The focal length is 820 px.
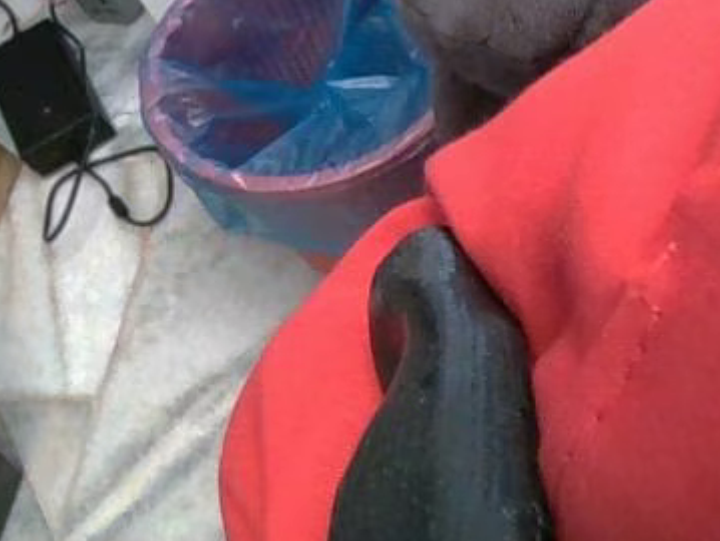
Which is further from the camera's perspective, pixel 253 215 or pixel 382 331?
pixel 253 215

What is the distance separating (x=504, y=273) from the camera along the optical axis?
7.9 cm

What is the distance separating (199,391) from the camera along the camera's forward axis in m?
0.806

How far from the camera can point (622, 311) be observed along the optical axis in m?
0.058

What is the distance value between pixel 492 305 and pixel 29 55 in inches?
41.20

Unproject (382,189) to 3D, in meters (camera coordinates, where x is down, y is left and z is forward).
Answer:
(-0.056, -0.016, 0.563)

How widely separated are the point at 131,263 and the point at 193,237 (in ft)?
0.228

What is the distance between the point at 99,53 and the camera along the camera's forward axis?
1036 mm

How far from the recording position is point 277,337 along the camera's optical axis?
4.96 inches

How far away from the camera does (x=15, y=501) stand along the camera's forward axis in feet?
2.650

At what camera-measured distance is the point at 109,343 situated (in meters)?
0.855

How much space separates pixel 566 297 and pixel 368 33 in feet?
2.093

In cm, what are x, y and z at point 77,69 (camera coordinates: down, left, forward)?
(-23.3, 32.2, 98.1)

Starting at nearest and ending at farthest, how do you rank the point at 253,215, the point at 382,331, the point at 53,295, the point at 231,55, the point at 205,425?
the point at 382,331 < the point at 253,215 < the point at 231,55 < the point at 205,425 < the point at 53,295

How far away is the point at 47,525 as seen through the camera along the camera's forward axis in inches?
31.09

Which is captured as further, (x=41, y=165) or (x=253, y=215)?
(x=41, y=165)

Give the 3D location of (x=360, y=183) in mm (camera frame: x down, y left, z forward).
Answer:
(-58, -1, 549)

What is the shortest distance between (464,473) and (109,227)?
908 mm

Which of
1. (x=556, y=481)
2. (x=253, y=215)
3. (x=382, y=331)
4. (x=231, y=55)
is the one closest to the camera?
(x=556, y=481)

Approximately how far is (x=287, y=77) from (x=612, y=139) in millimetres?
670

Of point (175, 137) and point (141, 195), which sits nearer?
point (175, 137)

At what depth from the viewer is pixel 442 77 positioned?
277 mm
